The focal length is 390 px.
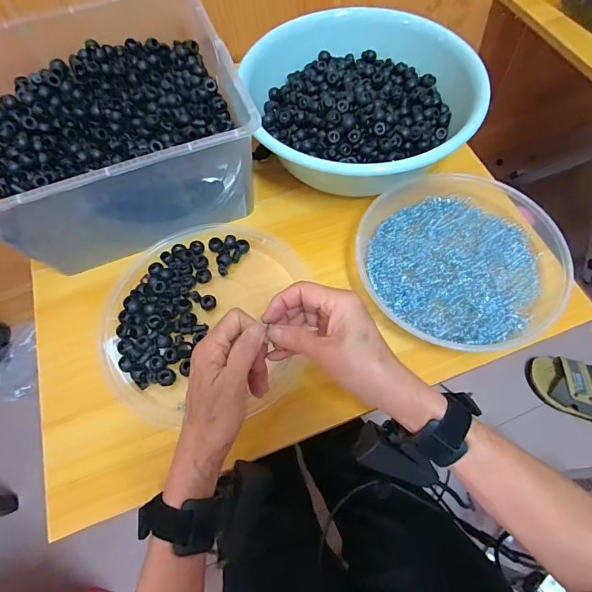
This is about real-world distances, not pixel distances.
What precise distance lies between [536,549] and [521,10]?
832mm

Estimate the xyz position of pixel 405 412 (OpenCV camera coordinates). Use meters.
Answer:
(0.082, 0.086, 0.282)

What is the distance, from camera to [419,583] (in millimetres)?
404

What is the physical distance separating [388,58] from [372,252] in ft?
1.021

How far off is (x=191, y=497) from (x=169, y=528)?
2.2 centimetres

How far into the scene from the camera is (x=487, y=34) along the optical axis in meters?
0.769

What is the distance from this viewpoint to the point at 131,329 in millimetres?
423

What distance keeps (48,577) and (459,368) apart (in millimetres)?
762

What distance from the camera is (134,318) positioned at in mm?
429

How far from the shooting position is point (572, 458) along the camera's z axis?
0.797 meters

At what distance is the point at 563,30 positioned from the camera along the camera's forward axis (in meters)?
0.626

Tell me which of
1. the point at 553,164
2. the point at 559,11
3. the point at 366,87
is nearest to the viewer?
the point at 366,87

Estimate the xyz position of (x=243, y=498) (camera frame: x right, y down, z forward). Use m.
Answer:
(-0.060, 0.235, 0.452)

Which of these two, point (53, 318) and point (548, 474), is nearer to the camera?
point (548, 474)

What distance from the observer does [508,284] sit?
430 millimetres

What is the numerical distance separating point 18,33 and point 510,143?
1.107 m

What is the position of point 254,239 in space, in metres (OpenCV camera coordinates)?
(-0.050, -0.069, 0.479)

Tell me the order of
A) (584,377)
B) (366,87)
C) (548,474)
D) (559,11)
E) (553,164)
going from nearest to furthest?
(548,474) → (366,87) → (559,11) → (584,377) → (553,164)

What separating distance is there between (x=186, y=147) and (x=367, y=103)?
23.8 centimetres

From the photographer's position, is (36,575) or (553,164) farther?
(553,164)

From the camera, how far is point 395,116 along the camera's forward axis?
493 mm

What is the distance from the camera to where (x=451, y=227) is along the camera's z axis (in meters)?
0.468

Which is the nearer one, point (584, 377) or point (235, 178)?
point (235, 178)
